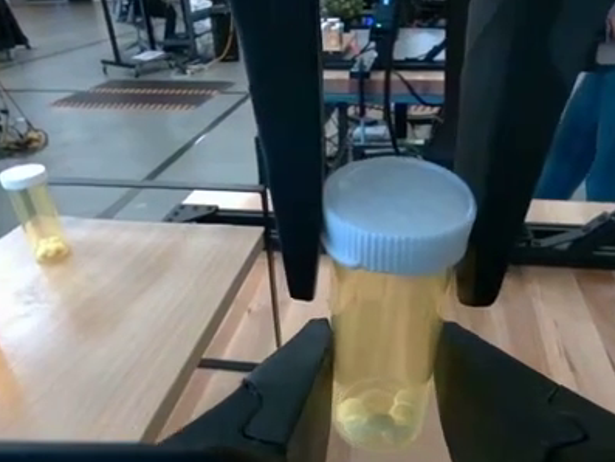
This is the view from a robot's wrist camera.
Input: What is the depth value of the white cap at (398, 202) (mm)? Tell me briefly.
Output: I'd say 85 millimeters.
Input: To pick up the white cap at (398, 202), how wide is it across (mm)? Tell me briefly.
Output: It's about 25 millimeters across.
